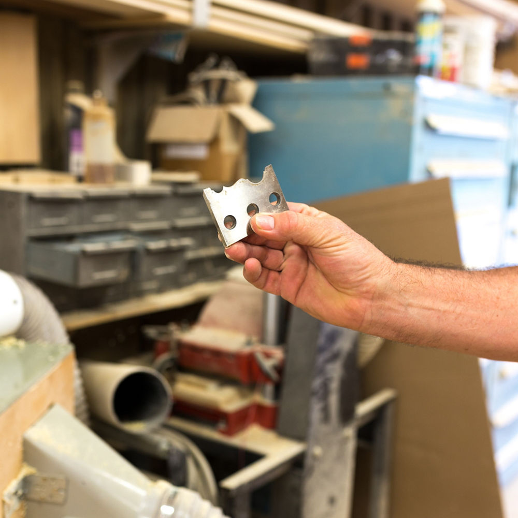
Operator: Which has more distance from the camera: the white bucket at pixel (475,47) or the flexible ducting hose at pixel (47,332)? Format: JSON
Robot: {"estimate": "white bucket"}
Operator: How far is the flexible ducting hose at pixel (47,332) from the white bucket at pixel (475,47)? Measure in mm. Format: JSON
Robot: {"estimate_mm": 1906}
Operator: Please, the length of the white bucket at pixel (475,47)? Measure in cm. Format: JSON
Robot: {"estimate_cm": 25.5}
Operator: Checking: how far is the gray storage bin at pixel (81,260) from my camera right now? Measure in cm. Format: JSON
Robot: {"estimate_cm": 218.8}
